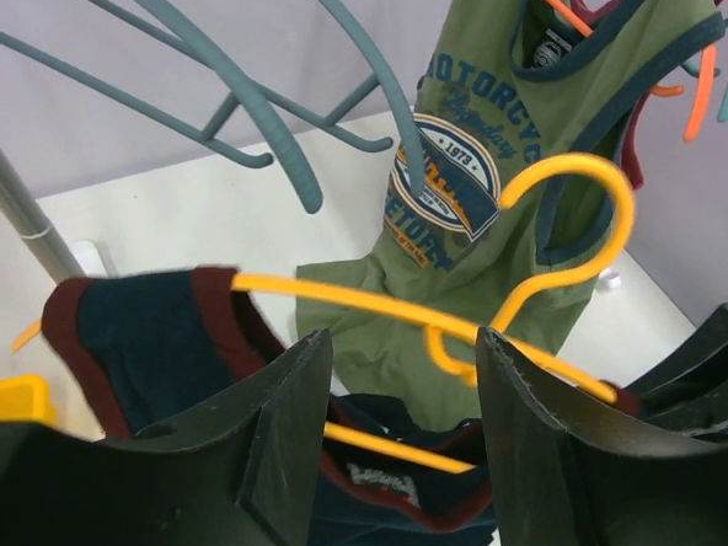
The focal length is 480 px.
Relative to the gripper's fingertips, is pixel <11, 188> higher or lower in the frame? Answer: higher
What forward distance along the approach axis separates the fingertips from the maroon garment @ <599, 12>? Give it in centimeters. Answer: 32.9 centimeters
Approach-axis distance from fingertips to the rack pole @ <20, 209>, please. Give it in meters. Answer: 0.172 meters
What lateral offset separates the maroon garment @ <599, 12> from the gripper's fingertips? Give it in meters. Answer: 0.156 meters right
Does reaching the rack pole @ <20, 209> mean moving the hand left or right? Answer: left
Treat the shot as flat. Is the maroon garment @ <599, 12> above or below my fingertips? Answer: above
